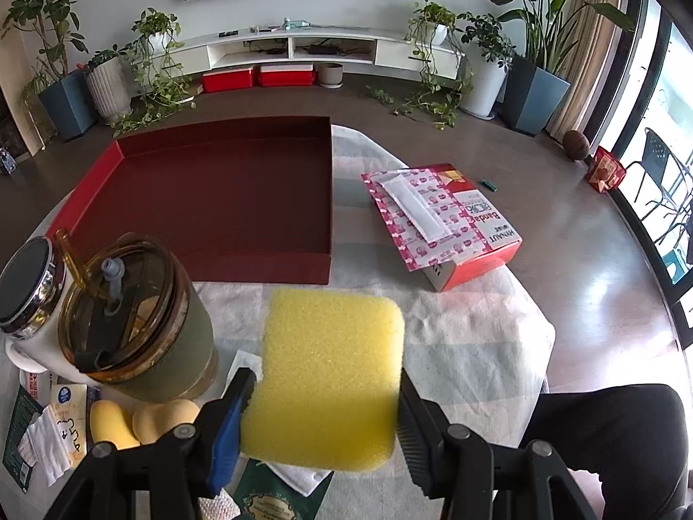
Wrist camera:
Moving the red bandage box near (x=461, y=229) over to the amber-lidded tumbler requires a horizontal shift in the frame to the left.
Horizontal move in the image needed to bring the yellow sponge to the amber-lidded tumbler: left.
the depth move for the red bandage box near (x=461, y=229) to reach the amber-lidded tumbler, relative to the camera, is closer
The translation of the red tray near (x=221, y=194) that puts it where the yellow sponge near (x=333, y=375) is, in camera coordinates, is 0.121 meters to the right, 0.148 meters down and 0.226 meters back.
